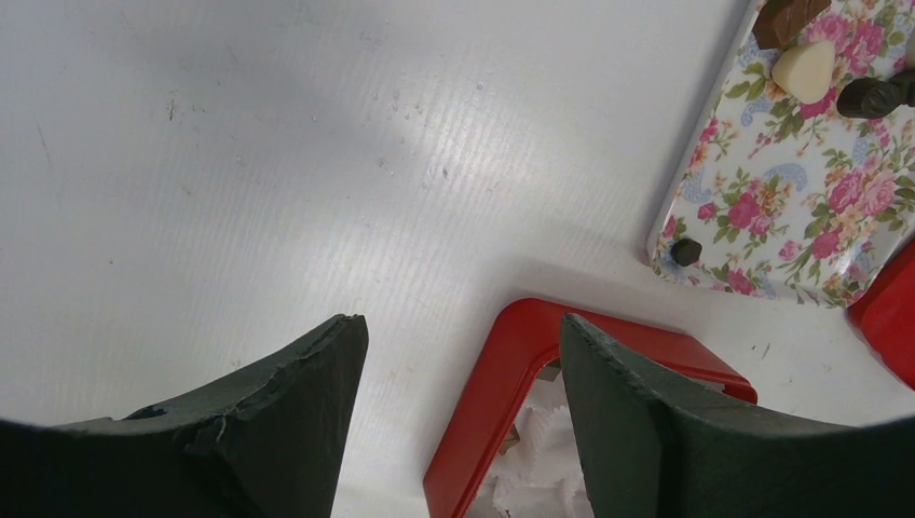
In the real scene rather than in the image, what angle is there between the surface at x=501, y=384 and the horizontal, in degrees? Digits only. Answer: 88
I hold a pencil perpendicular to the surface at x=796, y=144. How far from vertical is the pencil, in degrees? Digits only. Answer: 1
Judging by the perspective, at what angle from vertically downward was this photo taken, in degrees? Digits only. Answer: 28
